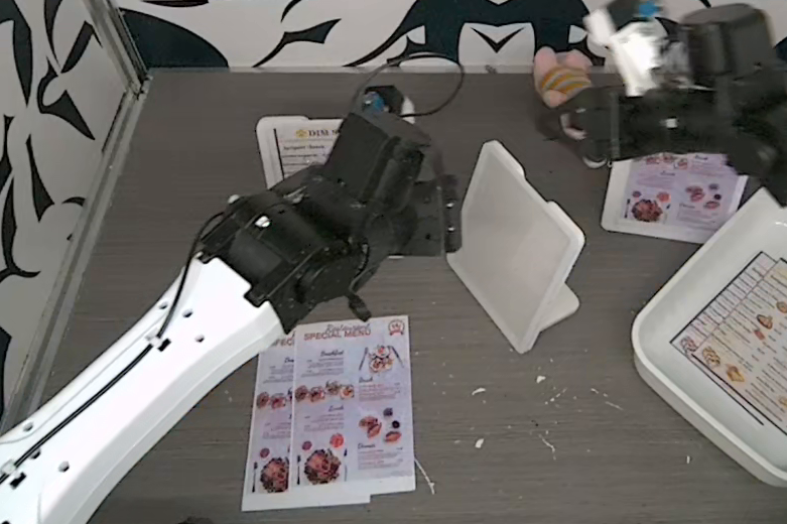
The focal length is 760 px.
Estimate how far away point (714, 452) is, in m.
0.84
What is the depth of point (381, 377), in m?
0.91
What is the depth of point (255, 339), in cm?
47.7
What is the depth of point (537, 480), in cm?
83.5
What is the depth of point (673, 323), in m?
0.95
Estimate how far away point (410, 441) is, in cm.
86.0
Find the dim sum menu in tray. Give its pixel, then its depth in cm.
(776, 342), 93.2 cm
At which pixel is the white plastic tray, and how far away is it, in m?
(755, 340), 0.939 m
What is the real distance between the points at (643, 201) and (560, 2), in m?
0.35
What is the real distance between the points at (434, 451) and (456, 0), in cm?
65.0
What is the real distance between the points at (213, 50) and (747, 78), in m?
0.91
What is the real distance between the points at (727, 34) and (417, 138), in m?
0.24
